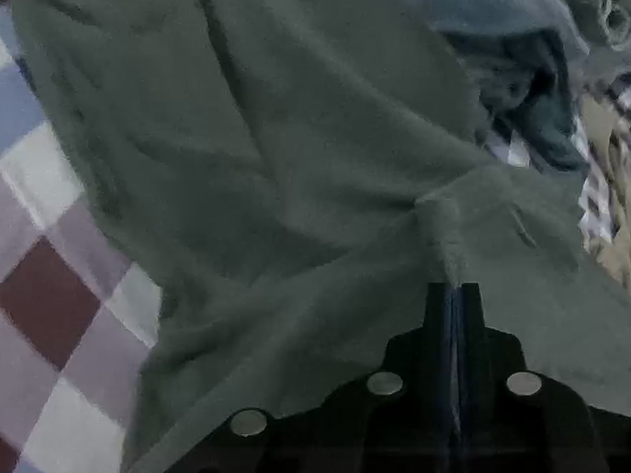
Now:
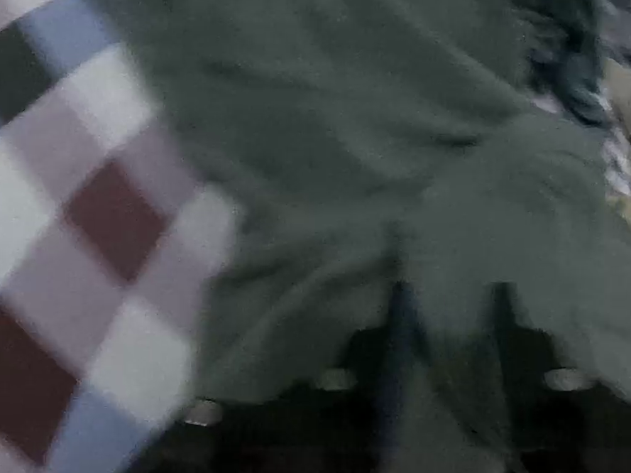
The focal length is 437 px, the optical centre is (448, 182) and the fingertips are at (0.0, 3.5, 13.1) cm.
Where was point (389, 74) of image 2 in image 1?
[329, 138]
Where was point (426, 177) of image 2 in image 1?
[374, 241]
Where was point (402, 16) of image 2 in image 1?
[342, 76]
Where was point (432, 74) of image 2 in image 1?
[375, 136]
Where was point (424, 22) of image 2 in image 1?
[367, 79]
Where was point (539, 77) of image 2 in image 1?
[508, 124]
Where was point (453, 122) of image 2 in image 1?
[402, 183]
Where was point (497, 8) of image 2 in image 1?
[447, 59]
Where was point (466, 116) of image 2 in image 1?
[416, 176]
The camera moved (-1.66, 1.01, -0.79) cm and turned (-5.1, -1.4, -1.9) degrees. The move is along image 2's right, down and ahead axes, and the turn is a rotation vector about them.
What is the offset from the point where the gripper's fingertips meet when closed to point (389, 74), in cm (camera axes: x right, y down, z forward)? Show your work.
Match in image 1: (329, 138)
Lens distortion: small
Corrected for the turn = (329, 138) rotated by (5.1, 1.4, 1.9) degrees = (341, 95)
Parallax in x = 341 − 389 = -48 px
Pixels from centre = 341 − 448 = -107 px
Depth = (focal length × move right − pixels from centre × move ahead) / parallax = (437 × (-1.66) − (-107) × (-0.79)) / (-48) = (-725.42 − 84.53) / (-48) = -809.95 / (-48) = 16.9 cm
Right of the camera = (x − centre x) × depth / focal length = (389 − 448) × 16.9 / 437 = -2.3 cm
Down from the camera = (y − centre y) × depth / focal length = (74 − 182) × 16.9 / 437 = -4.2 cm
From the fingertips = (right, down, depth) − fingertips = (-2.3, -4.2, 16.9) − (0.0, 3.5, 13.1) = (-2.3, -7.7, 3.8) cm
Between the fingers? no
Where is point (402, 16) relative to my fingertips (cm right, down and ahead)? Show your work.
Match in image 1: (342, 76)
Lens distortion: small
Corrected for the turn = (342, 76) rotated by (5.1, 1.4, 1.9) degrees = (355, 31)
Parallax in x = 355 − 402 = -47 px
Pixels from centre = 355 − 448 = -93 px
Depth = (focal length × move right − pixels from centre × move ahead) / parallax = (437 × (-1.66) − (-93) × (-0.79)) / (-47) = (-725.42 − 73.47) / (-47) = -798.89 / (-47) = 17.0 cm
Right of the camera ≈ -1.9 cm
Down from the camera ≈ -6.8 cm
From the fingertips = (right, down, depth) − fingertips = (-1.9, -6.8, 17.0) − (0.0, 3.5, 13.1) = (-1.9, -10.3, 3.9) cm
Between the fingers? no
